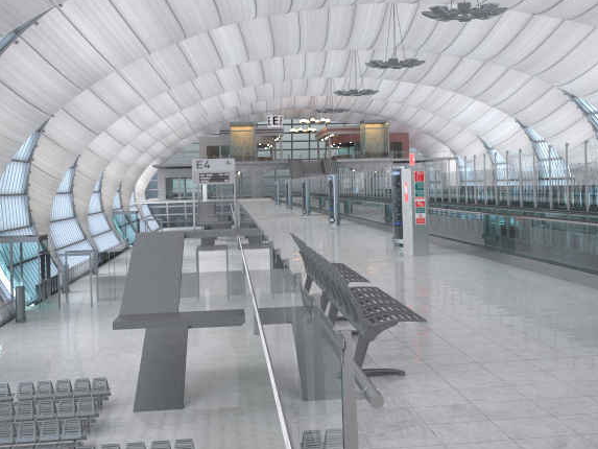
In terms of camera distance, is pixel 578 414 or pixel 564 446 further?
pixel 578 414

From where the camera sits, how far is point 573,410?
237 inches

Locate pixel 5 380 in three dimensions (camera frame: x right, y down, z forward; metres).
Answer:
(-10.18, 5.40, 33.48)

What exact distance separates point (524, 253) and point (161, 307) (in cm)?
1461

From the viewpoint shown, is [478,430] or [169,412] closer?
[478,430]

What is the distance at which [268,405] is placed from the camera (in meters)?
28.0

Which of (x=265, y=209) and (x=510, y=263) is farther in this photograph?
(x=265, y=209)

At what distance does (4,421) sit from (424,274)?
612 inches

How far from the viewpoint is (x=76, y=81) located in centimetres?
4843

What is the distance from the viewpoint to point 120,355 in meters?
37.5

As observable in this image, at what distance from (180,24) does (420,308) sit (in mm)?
39239

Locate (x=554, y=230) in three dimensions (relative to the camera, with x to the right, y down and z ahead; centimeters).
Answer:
(400, 9, 1426)

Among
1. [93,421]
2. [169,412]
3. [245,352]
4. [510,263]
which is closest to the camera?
[510,263]

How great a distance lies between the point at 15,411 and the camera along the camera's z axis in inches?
1032

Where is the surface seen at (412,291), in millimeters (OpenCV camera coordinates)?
(1588, 936, 12885)

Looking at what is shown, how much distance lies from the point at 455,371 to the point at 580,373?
98cm

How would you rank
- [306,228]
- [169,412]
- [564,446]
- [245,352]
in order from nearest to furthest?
[564,446], [169,412], [306,228], [245,352]

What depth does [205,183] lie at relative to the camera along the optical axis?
34.3 metres

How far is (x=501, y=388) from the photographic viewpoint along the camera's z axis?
22.1ft

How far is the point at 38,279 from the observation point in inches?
2098

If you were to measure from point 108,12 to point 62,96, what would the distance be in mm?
6371

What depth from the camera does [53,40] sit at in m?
44.7

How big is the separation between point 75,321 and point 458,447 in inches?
1750
